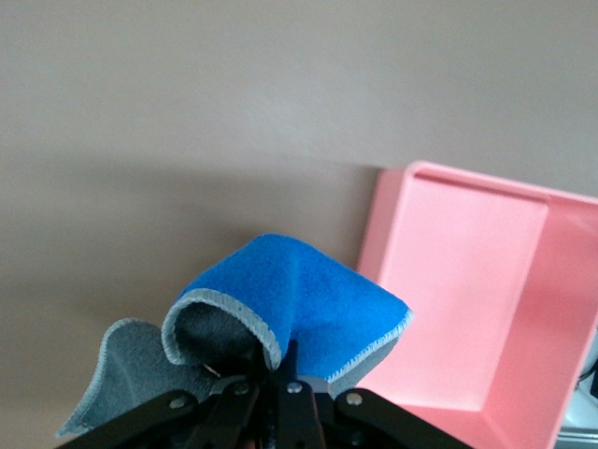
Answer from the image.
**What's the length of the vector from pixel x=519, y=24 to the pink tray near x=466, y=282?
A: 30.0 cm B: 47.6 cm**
A

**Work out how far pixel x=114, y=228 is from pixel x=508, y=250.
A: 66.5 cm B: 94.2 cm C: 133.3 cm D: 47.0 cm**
D

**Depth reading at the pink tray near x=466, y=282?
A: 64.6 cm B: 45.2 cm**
B

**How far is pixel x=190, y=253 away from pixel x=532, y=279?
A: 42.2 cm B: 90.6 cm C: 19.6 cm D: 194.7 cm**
A

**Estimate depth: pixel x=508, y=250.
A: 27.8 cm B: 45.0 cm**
B

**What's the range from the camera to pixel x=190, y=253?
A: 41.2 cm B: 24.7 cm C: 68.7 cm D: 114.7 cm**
A

